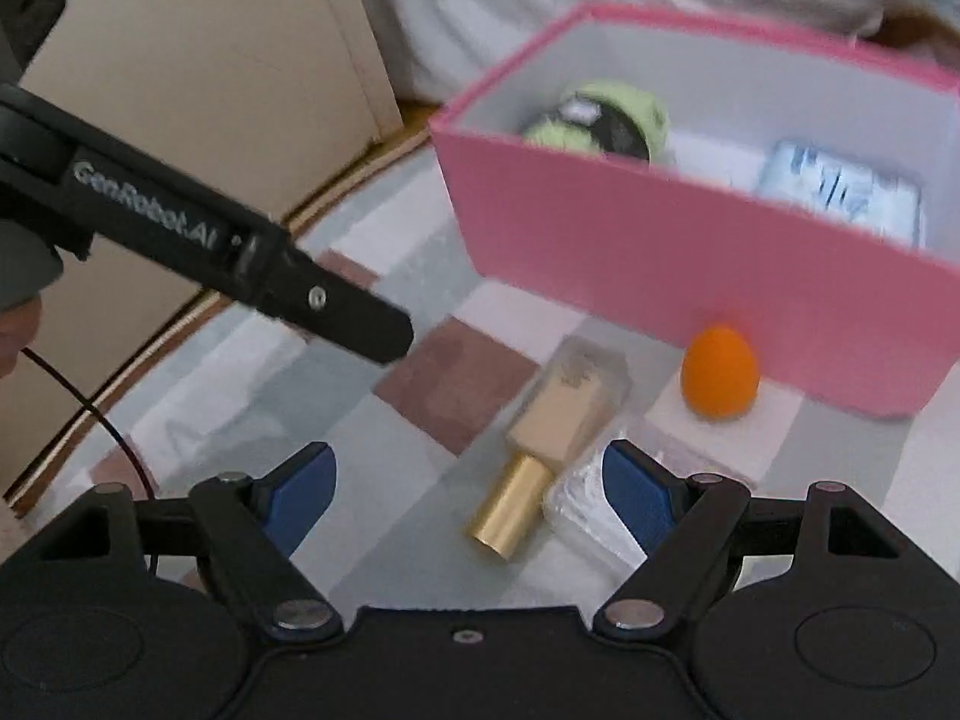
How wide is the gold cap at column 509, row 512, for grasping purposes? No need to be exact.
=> Best guess: 1 inch.
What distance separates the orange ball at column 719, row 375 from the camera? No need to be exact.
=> Maybe 9 inches.
